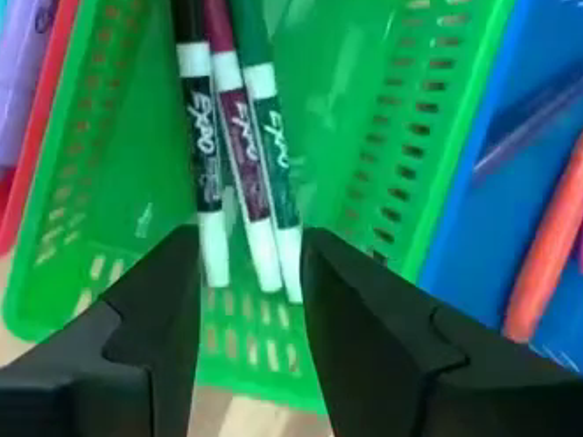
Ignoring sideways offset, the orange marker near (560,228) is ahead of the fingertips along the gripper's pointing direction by 0.094m.
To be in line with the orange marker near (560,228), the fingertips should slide 0.121m right.
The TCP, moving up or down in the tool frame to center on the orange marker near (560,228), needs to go 0.041m down.
